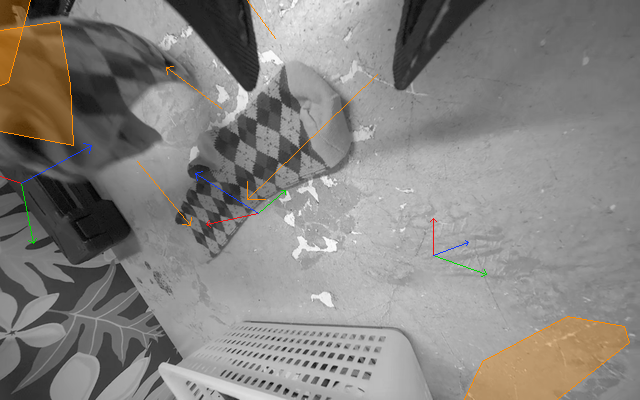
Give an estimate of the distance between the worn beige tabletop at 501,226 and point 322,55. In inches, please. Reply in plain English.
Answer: Straight-line distance, the worn beige tabletop at 501,226 to point 322,55: 7 inches.
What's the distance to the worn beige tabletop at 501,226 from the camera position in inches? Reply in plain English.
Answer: From the lens, the worn beige tabletop at 501,226 is about 6 inches away.
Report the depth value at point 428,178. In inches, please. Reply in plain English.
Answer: The depth of point 428,178 is 6 inches.
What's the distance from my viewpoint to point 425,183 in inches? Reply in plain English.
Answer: Along the camera's viewing axis, point 425,183 is 6 inches out.
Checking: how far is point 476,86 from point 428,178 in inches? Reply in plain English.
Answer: A string stretched from point 476,86 to point 428,178 would measure 2 inches.
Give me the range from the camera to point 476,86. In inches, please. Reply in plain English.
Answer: Along the camera's viewing axis, point 476,86 is 5 inches out.
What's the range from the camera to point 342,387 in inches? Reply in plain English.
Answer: The depth of point 342,387 is 7 inches.
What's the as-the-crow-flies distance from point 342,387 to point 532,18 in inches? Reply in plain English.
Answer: Straight-line distance, point 342,387 to point 532,18: 10 inches.
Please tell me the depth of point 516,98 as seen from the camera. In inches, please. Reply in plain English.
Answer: Point 516,98 lies at roughly 5 inches from the camera.
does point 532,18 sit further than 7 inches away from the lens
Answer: no
